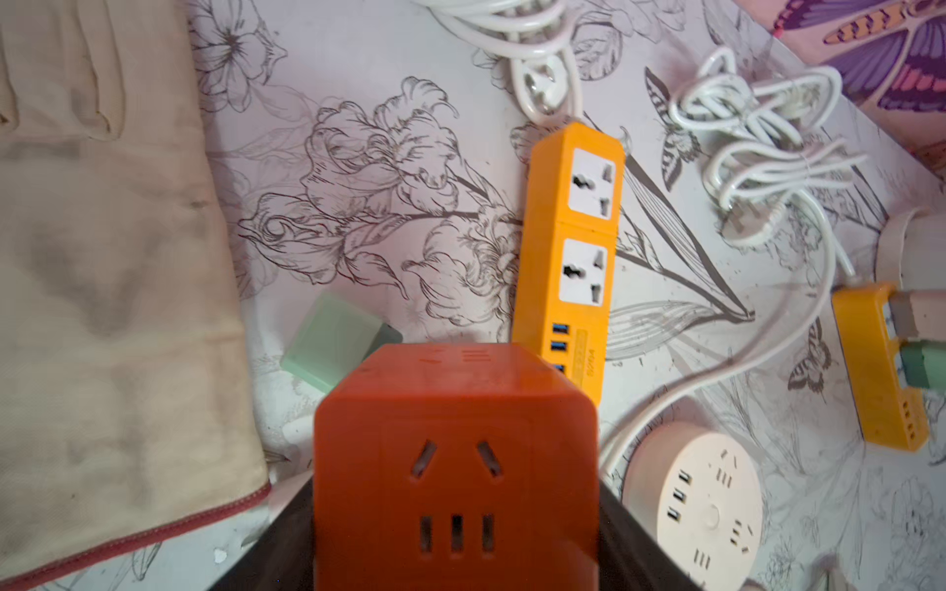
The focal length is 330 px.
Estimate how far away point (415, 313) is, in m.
0.197
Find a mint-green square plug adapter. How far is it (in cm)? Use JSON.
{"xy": [333, 341], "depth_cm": 17.2}
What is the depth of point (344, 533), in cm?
6.6
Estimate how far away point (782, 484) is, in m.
0.305
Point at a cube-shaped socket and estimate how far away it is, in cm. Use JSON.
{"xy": [456, 461], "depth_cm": 6.6}
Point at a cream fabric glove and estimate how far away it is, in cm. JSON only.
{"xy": [102, 257], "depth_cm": 13.6}
